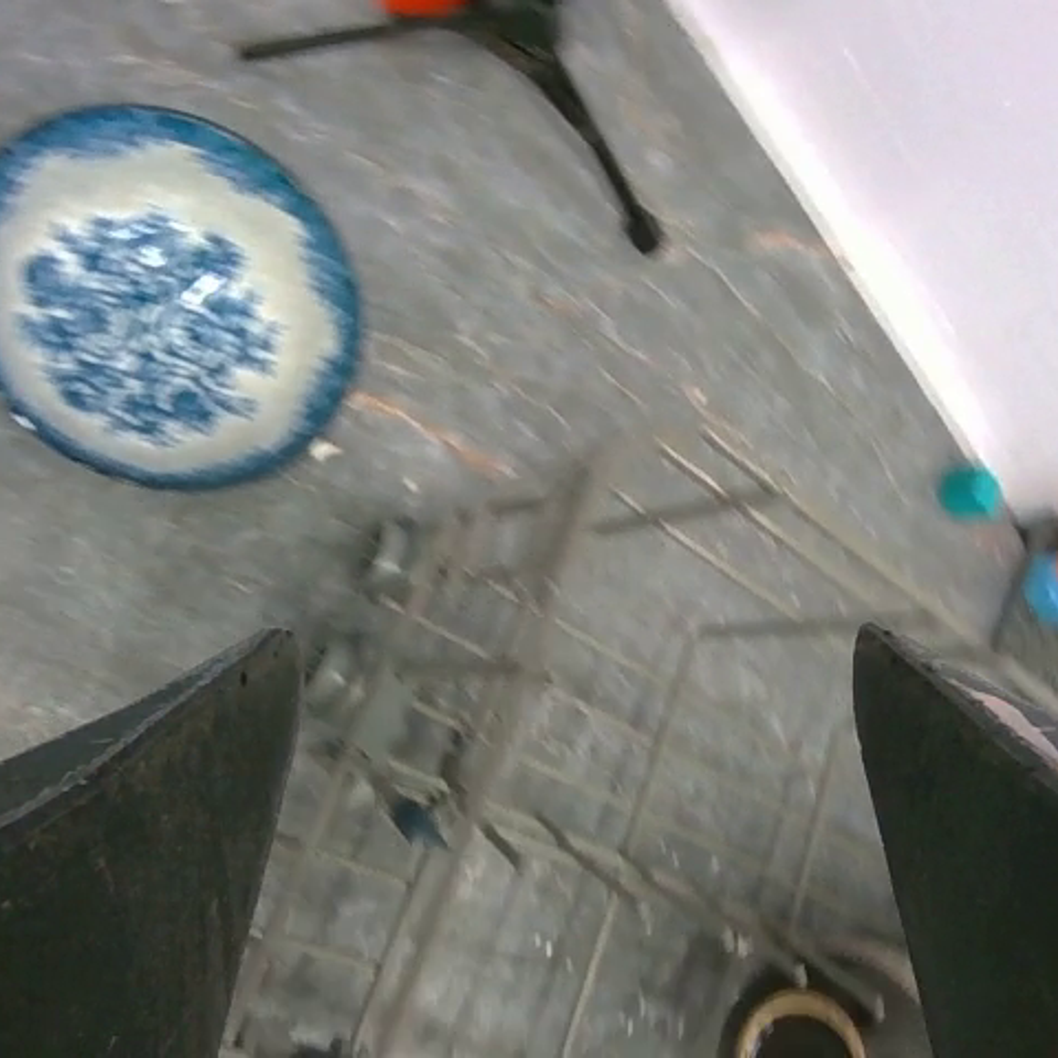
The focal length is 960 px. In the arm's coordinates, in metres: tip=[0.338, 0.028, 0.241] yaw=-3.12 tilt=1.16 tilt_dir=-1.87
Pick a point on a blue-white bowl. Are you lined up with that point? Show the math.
Blue-white bowl: at (153, 281)
Going straight down, the gripper lands at: (193, 681)
Error right in the picture ≈ -0.027 m
Error up in the picture ≈ 0.136 m
Picture right, in the arm's axes = (cos(yaw), sin(yaw)) = (cos(-3.12), sin(-3.12)) = (-1.000, -0.022)
Picture up, in the arm's axes = (-sin(yaw), cos(yaw)) = (0.022, -1.000)
Move = error right × picture right + error up × picture up = -0.027 × (-1.000, -0.022) + 0.136 × (0.022, -1.000) = (0.030, -0.135) m
Target = tip + move = (0.338, 0.028) + (0.030, -0.135) = (0.368, -0.107) m
Length of the move = √(0.030² + (-0.135)²) = 0.138 m
Lined up (within 0.02 m)? 0.138 ≥ 0.02, so no
